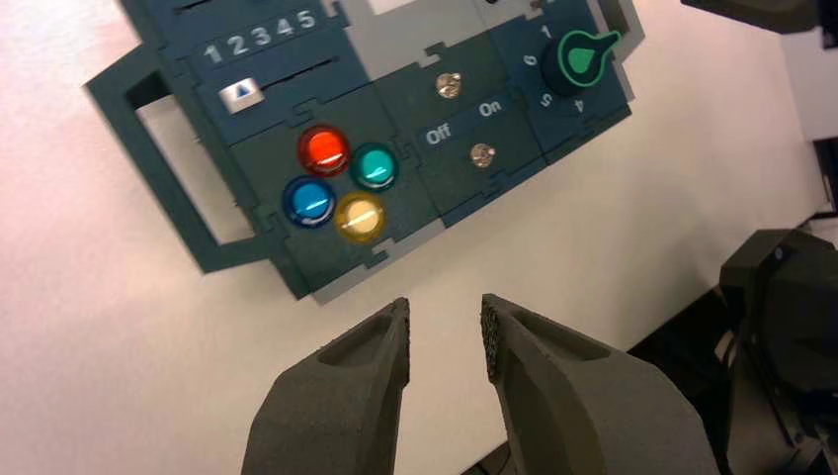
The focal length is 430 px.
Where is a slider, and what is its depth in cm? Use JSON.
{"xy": [241, 93], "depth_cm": 24.1}
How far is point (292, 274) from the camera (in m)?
0.263
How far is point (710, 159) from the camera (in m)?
0.516
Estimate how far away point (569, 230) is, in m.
0.439
